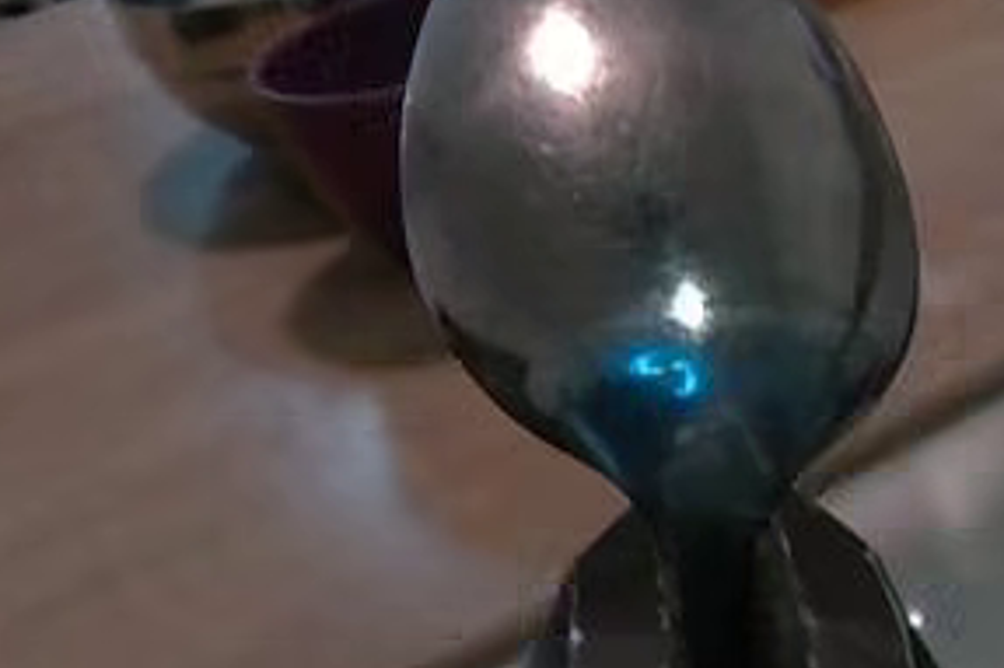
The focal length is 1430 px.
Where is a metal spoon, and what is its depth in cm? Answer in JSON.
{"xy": [655, 201], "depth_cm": 11.3}
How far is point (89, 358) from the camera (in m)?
0.43
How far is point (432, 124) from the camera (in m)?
0.13
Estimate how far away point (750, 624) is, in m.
0.09
